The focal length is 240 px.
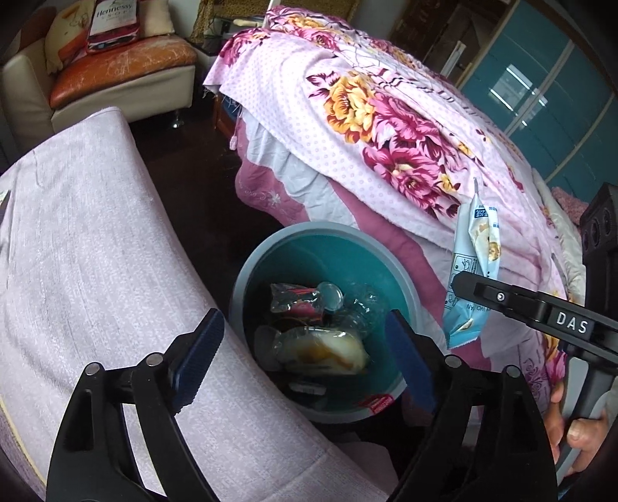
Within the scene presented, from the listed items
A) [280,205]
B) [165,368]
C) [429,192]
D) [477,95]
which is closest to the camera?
[165,368]

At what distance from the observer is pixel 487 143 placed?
31.3 cm

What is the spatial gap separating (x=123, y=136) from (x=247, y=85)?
1.062 ft

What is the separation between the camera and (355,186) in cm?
33.4

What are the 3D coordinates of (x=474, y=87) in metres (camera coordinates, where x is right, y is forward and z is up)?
(1.767, 1.492, 1.683)

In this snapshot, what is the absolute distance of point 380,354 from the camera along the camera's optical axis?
12.12 inches

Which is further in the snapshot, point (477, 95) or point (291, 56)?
point (477, 95)

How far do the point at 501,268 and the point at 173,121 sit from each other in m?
1.31

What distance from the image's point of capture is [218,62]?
44.8 centimetres

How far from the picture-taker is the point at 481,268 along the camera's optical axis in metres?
0.14

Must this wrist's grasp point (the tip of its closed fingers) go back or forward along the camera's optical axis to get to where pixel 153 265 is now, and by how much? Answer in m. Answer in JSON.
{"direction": "forward", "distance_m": 0.022}

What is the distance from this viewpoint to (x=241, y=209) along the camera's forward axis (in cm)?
84.1

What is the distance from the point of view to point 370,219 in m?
0.35

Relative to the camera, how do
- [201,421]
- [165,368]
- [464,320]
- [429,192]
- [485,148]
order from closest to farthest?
[165,368] < [201,421] < [464,320] < [429,192] < [485,148]

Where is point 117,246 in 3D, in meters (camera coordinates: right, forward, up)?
(-0.148, 0.148, 0.004)

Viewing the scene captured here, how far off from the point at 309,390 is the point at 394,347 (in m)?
0.25

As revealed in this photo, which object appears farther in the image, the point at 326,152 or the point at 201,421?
the point at 326,152

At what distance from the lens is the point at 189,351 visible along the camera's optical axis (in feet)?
0.25

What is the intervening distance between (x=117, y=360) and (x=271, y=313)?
0.23m

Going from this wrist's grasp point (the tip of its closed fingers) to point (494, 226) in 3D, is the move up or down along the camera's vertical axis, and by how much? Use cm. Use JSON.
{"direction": "up", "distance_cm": 5.3}

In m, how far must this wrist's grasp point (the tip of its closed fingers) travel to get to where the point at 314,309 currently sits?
0.20

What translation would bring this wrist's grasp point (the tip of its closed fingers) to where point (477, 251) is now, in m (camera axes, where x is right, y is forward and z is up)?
(0.124, 0.004, 0.035)

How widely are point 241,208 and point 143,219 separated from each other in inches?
27.41

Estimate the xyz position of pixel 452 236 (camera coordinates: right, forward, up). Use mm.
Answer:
(188, 254, 19)

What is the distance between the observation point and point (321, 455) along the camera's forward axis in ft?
0.40

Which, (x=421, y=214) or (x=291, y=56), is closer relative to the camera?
(x=421, y=214)

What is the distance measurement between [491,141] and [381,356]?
1.468ft
